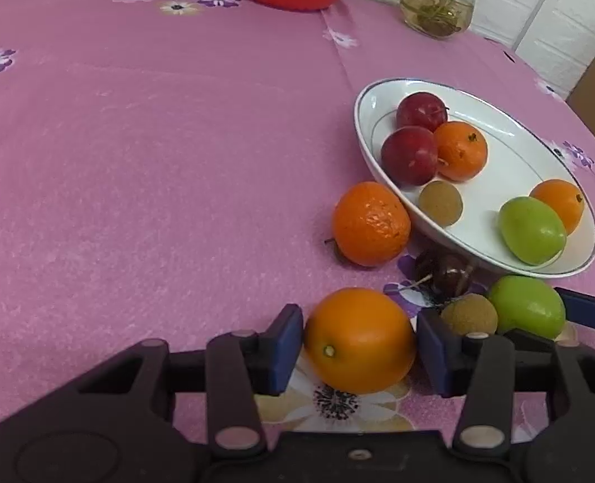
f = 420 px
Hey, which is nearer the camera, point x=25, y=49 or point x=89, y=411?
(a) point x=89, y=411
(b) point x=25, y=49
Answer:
a
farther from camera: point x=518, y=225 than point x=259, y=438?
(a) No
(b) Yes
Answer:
b
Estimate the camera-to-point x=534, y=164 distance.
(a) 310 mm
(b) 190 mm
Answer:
a
